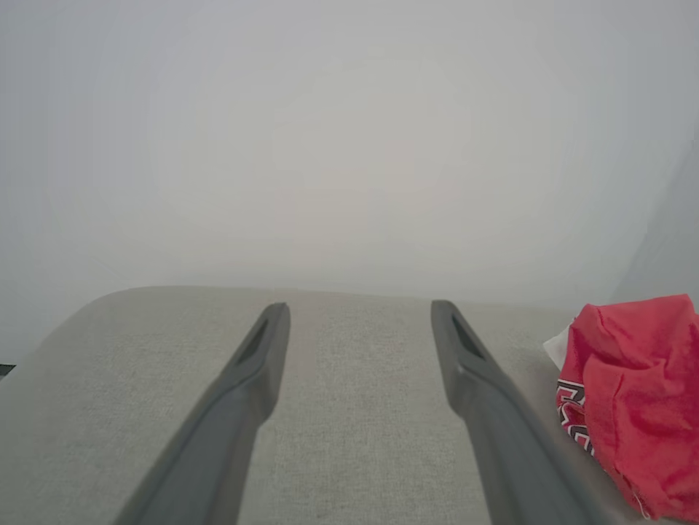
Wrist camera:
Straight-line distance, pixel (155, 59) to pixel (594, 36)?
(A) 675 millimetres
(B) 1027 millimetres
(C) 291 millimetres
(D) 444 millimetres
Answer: A
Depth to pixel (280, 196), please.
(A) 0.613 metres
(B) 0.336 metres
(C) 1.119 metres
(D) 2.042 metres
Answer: A
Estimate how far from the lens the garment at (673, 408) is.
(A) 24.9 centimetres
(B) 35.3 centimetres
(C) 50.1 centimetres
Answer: A
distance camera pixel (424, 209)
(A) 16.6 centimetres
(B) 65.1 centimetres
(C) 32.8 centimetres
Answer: B
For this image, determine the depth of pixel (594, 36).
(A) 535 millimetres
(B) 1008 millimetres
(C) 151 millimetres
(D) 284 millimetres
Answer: A
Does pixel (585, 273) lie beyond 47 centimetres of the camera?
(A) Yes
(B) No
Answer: A
